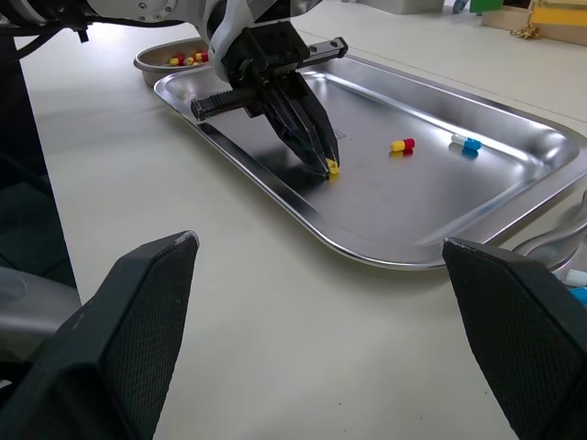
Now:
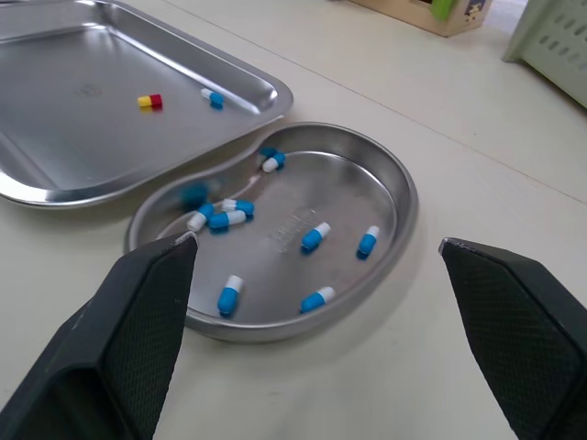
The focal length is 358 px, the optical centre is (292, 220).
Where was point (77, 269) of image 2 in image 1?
[418, 345]
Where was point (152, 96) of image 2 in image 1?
[405, 141]
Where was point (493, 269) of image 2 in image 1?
on the gripper
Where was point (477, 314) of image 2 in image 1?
on the gripper
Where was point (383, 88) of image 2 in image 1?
out of view
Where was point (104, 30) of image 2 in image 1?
[321, 78]
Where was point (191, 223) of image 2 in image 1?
hidden
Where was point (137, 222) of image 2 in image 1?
hidden
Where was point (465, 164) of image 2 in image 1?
out of view
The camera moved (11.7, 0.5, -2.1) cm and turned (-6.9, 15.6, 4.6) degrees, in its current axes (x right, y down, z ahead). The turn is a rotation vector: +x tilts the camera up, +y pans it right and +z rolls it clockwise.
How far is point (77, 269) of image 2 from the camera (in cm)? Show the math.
In image 1: (418, 345)
Lens distortion: small
Corrected for the turn = (418, 345) rotated by (6.9, -15.6, -4.6) degrees = (320, 287)
Parallax in x = 320 − 77 = 243 px
Pixels from centre = 320 − 292 = 28 px
Depth = (focal length × move right − pixels from centre × move ahead) ÷ parallax = (358 × 11.7 − 28 × (-2.1)) ÷ 243 = (4188.6 − (-58.8)) ÷ 243 = 4247.4 ÷ 243 = 17.5 cm
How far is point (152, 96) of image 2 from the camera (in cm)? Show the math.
In image 1: (405, 141)
Lens distortion: small
Corrected for the turn = (405, 141) rotated by (6.9, -15.6, -4.6) degrees = (298, 94)
Parallax in x = 298 − 152 = 146 px
Pixels from centre = 298 − 292 = 6 px
Depth = (focal length × move right − pixels from centre × move ahead) ÷ parallax = (358 × 11.7 − 6 × (-2.1)) ÷ 146 = (4188.6 − (-12.6)) ÷ 146 = 4201.2 ÷ 146 = 28.8 cm
